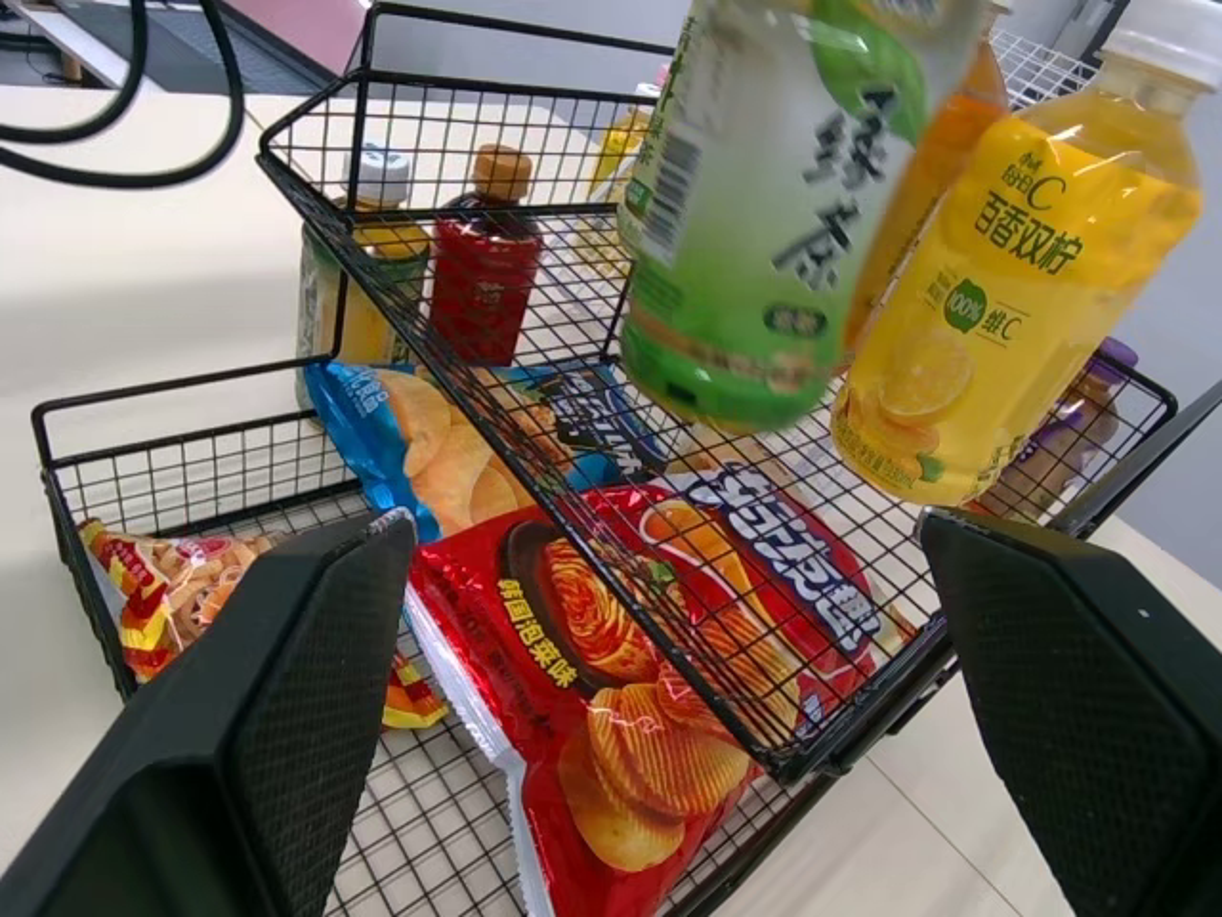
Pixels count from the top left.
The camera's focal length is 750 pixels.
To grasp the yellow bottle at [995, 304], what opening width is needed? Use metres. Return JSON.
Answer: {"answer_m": 0.060}
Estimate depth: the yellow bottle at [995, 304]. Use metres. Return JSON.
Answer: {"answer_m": 0.208}
